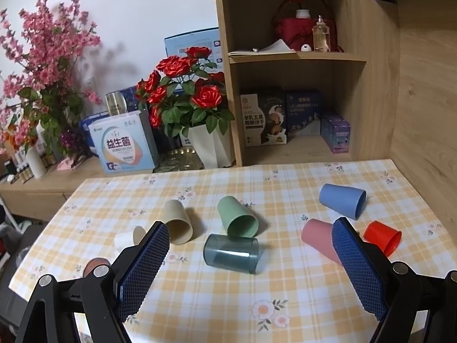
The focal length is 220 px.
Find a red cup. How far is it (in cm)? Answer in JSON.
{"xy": [380, 234], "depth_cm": 37.5}
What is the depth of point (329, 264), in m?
0.39
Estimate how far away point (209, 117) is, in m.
0.62
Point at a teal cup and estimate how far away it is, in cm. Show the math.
Pixel: (235, 215)
Edges: (224, 228), (248, 208)
Apparent span = sqrt((248 - 224)^2 + (228 - 208)^2) = 31 px
Physical span ≈ 6.6 cm
Distance = focal length * physical span / apparent span = 220 * 6.6 / 31 = 46.8 cm
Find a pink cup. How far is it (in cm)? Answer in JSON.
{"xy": [316, 234], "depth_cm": 40.8}
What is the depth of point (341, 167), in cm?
69.6
